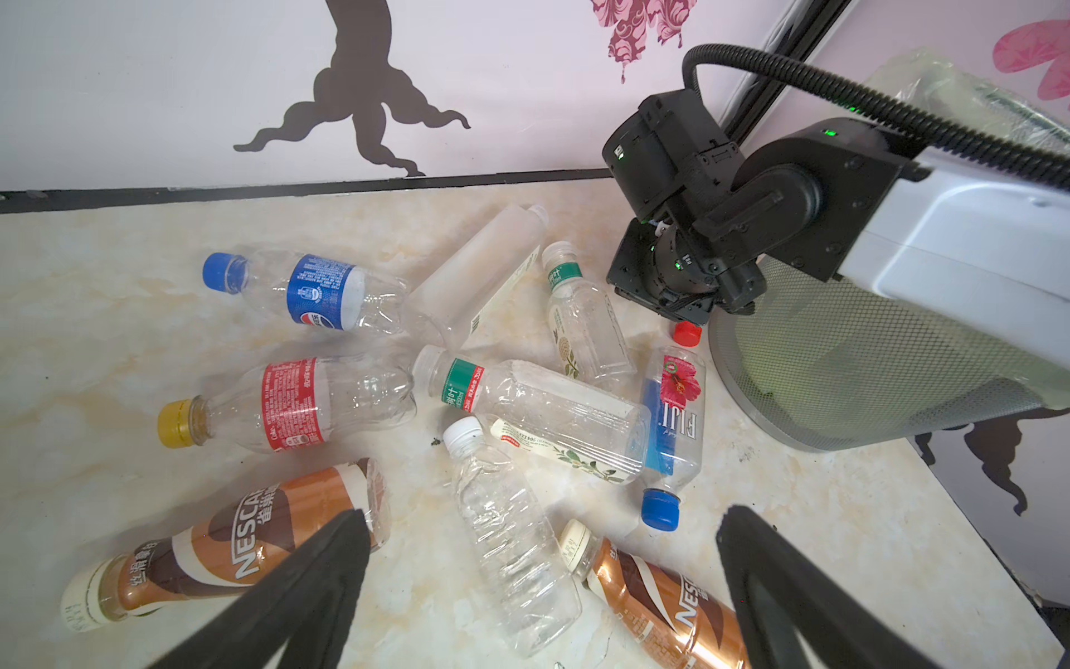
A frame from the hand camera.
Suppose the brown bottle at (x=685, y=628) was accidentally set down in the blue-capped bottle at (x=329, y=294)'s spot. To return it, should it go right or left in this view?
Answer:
right
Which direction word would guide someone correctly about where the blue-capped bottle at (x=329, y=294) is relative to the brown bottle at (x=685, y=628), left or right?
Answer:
left
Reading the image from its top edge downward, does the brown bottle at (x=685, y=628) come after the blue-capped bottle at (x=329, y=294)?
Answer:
yes
